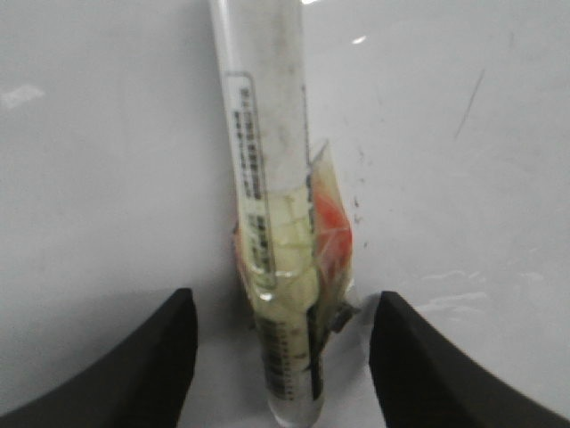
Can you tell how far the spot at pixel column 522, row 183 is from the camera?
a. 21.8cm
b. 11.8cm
b. 11.8cm
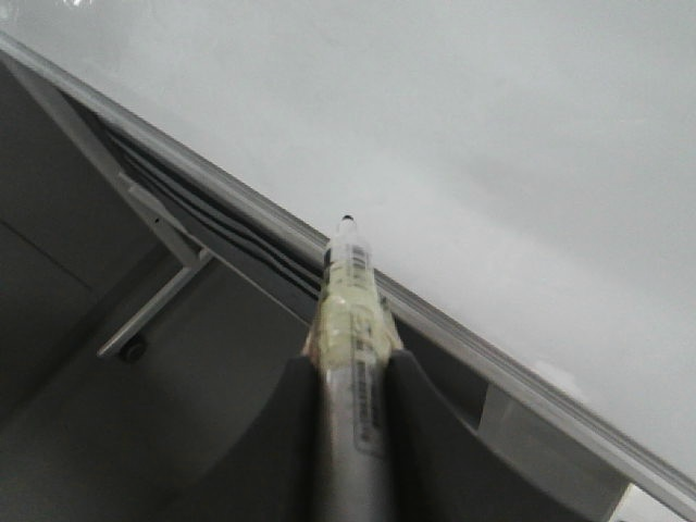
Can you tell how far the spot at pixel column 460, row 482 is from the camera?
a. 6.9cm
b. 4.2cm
a. 6.9cm
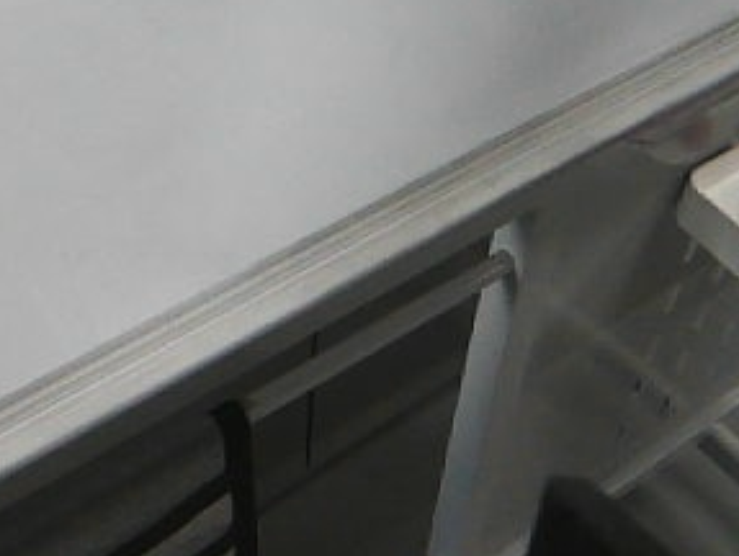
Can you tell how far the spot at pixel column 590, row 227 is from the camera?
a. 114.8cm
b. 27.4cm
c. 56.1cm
c. 56.1cm
